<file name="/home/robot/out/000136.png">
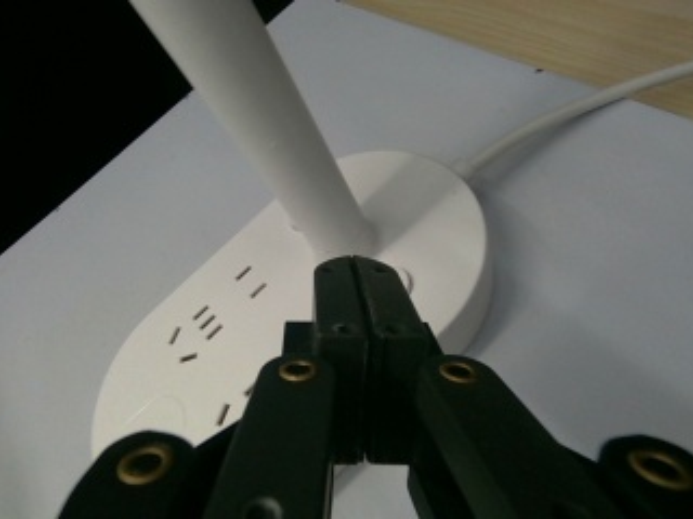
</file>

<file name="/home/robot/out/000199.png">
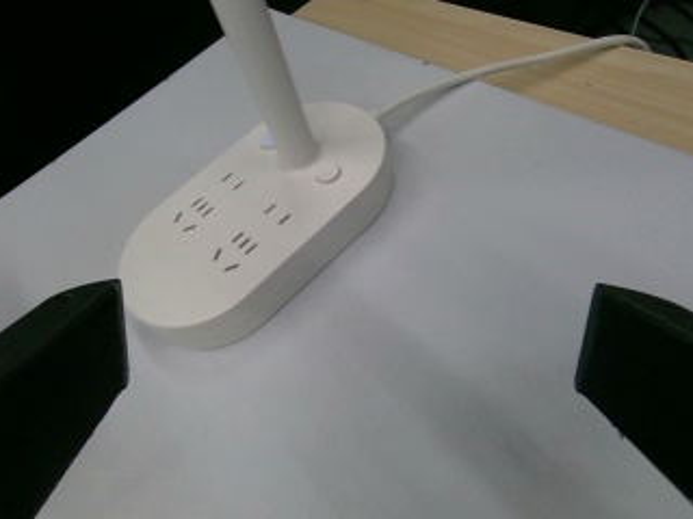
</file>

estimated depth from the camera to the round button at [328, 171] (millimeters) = 262
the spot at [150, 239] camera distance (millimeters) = 267
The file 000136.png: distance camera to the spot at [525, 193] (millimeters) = 208
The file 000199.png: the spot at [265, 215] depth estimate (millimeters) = 257
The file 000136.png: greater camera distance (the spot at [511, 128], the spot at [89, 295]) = spot at [89, 295]
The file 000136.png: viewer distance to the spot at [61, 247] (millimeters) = 303
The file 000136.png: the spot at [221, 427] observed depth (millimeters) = 164
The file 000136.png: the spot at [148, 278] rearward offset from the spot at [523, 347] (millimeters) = 83
